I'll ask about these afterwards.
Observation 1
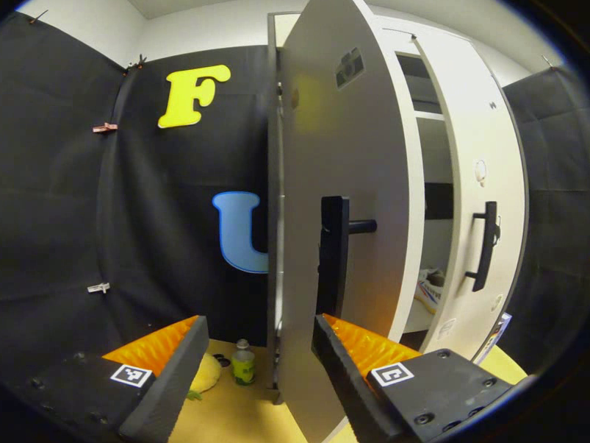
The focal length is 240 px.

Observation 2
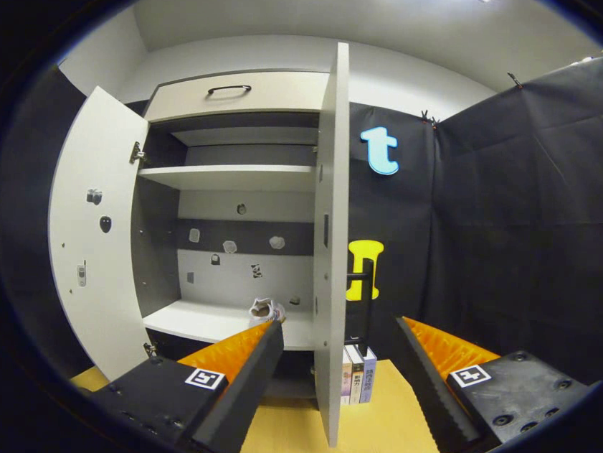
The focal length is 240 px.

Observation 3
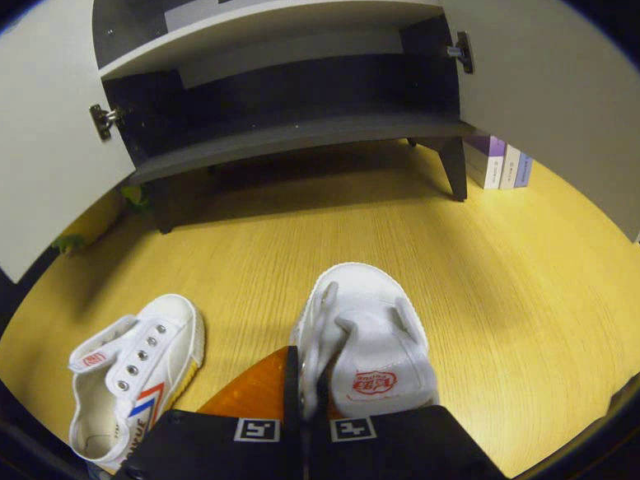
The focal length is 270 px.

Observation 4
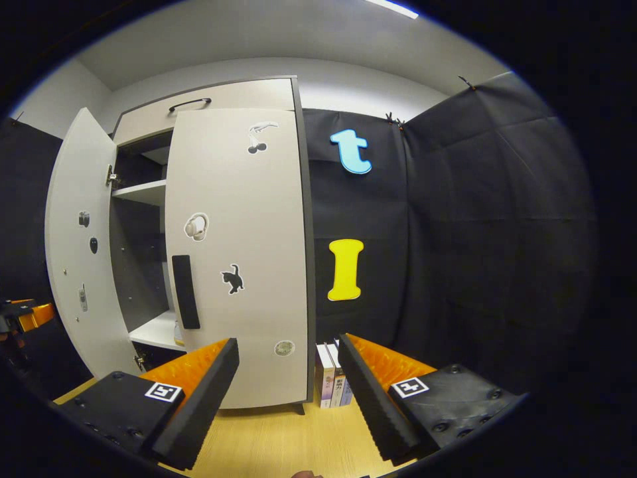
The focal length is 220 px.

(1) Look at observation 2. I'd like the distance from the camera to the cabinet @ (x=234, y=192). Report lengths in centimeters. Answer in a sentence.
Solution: The depth is 77.2 centimeters.
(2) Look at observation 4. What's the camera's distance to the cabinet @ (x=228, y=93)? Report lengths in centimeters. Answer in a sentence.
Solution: Its depth is about 38.3 centimeters.
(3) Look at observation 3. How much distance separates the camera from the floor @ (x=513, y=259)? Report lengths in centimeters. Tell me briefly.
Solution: About 24.1 centimeters.
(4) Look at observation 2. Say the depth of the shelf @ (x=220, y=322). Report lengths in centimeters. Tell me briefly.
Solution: About 57.4 centimeters.
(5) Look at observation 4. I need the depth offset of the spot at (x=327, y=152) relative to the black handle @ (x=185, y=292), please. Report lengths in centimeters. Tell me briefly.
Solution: Roughly 68.6 centimeters farther from the camera.
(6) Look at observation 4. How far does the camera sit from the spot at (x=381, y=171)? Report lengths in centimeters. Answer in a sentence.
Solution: I'd say 107.8 centimeters.
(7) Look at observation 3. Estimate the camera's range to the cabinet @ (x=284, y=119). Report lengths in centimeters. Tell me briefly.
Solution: 37.1 centimeters, roughly.
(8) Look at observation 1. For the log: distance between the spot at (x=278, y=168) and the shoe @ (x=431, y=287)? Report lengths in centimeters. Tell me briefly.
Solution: About 42.0 centimeters apart.
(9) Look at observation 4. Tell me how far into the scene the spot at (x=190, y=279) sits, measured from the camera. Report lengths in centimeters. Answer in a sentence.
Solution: It's 32.2 centimeters away.
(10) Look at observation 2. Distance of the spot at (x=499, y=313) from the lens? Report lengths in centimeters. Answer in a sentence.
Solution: Its depth is about 56.5 centimeters.
